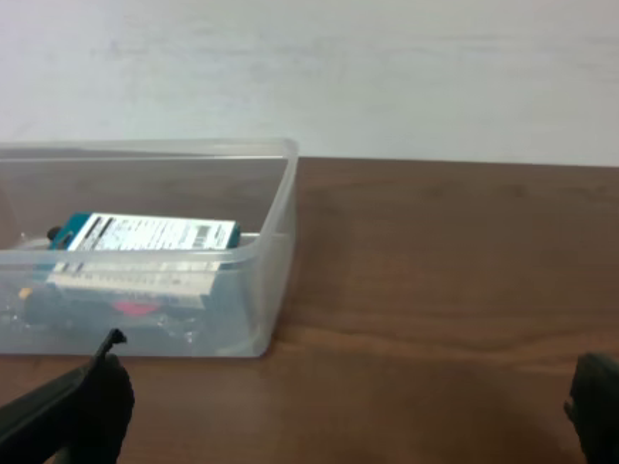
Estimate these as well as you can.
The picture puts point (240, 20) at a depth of 55.8 cm.
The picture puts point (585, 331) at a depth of 32.3 cm.
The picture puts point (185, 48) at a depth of 59.1 cm.
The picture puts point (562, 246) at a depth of 41.5 cm.
